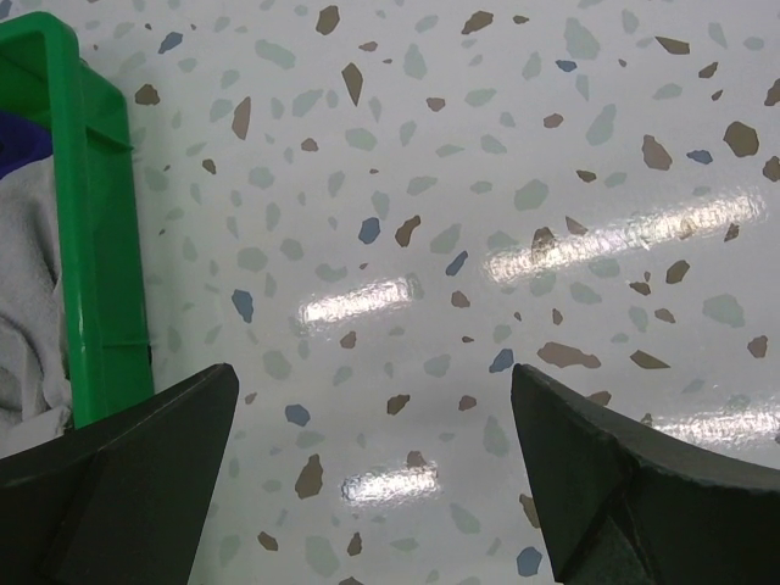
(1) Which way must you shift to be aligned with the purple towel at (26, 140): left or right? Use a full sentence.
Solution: To line up with the purple towel at (26, 140), the gripper must shift left.
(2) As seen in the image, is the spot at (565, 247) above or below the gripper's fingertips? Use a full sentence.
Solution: The spot at (565, 247) appears above the gripper's fingertips in the image.
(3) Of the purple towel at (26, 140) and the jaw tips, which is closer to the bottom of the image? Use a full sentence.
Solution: The jaw tips are nearer the bottom of the image than the purple towel at (26, 140).
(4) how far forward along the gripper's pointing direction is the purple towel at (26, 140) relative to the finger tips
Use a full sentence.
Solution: Depth-wise, along the approach, the purple towel at (26, 140) lies in front of the fingers by 0.202 m.
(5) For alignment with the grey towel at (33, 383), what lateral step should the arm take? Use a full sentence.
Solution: The off-center distance of the grey towel at (33, 383) from the gripper centerline is 0.194 m left.
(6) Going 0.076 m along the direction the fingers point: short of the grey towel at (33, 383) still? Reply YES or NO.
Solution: NO
